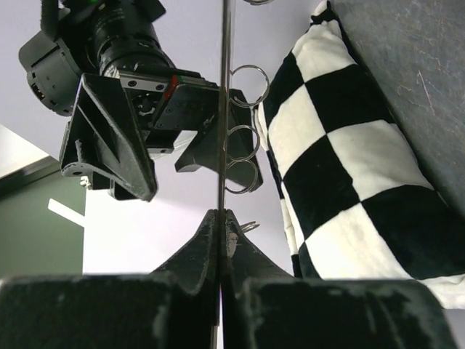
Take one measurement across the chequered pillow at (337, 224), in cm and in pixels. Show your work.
Actual size ≈ 30.8 cm
Edge pixels: (292, 254), (419, 171)
Apparent size = √((419 - 292)² + (254 - 171)²) = 152 px
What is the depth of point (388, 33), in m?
0.502
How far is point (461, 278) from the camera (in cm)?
44.6
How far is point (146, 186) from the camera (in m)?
0.158
